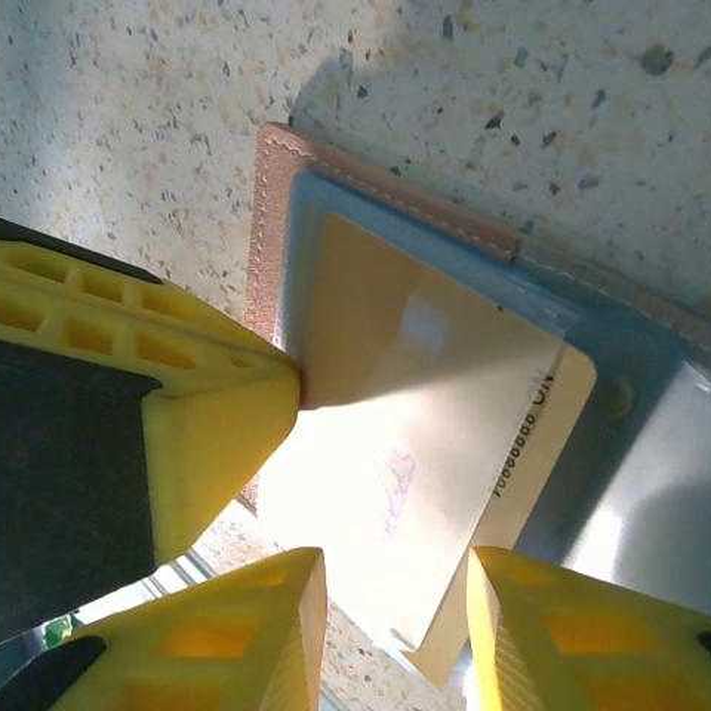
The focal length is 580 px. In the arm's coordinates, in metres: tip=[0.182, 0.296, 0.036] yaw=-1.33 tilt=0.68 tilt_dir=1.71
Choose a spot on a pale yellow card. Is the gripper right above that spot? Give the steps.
Pale yellow card: pixel (415, 402)
Spot straight below the gripper: (445, 531)
Error right in the image ~ -0.007 m
Error up in the image ~ 0.023 m
Image right, in the arm's axes = (cos(yaw), sin(yaw)) = (cos(-1.33), sin(-1.33)) = (0.238, -0.971)
Image up, in the arm's axes = (-sin(yaw), cos(yaw)) = (0.971, 0.238)
Move = error right * image right + error up * image up = -0.007 * (0.238, -0.971) + 0.023 * (0.971, 0.238) = (0.021, 0.012) m
New position = tip + move = (0.182, 0.296) + (0.021, 0.012) = (0.203, 0.308) m
Distance to move = sqrt(0.021**2 + 0.012**2) = 0.024 m
Lined up (within 0.02 m)? 0.024 >= 0.02, so no
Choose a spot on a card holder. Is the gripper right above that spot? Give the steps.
Card holder: pixel (385, 191)
Spot straight below the gripper: (445, 531)
Error right in the image ~ -0.021 m
Error up in the image ~ 0.056 m
Image right, in the arm's axes = (cos(yaw), sin(yaw)) = (cos(-1.33), sin(-1.33)) = (0.238, -0.971)
Image up, in the arm's axes = (-sin(yaw), cos(yaw)) = (0.971, 0.238)
Move = error right * image right + error up * image up = -0.021 * (0.238, -0.971) + 0.056 * (0.971, 0.238) = (0.049, 0.034) m
New position = tip + move = (0.182, 0.296) + (0.049, 0.034) = (0.231, 0.330) m
Distance to move = sqrt(0.049**2 + 0.034**2) = 0.060 m
Lined up (within 0.02 m)? 0.060 >= 0.02, so no
